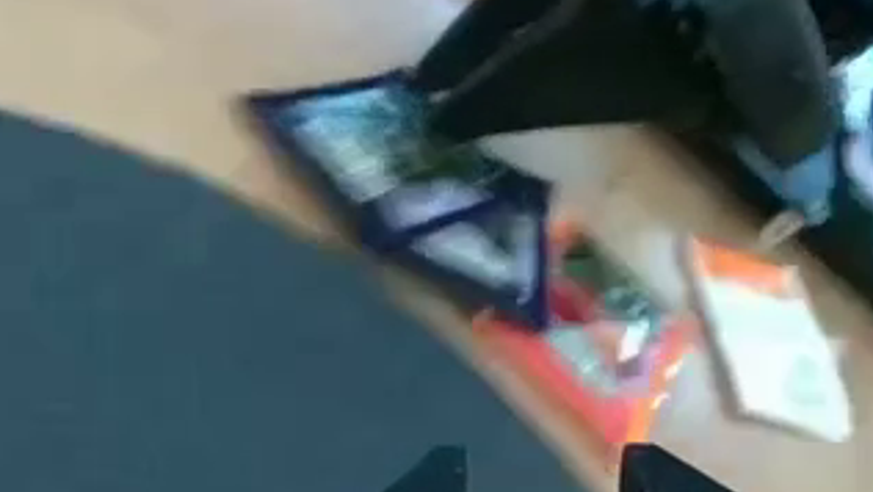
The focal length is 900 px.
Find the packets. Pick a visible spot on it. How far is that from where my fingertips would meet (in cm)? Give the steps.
Where the fingertips would meet: pixel (518, 486), depth: about 11.0 cm
Packets: pixel (484, 239), depth: about 28.1 cm
Forward = object depth - fingertip depth = 28.1 - 11.0 = 17.1 cm
Right of the fingertips: about 0.5 cm
Down from the fingertips: about -4.7 cm
Distance = sqrt(forward^2 + right^2 + down^2) = sqrt(17.1^2 + 0.5^2 + (-4.7)^2) = 17.7 cm
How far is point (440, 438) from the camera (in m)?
0.232
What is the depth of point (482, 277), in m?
0.271
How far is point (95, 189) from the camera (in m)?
0.214
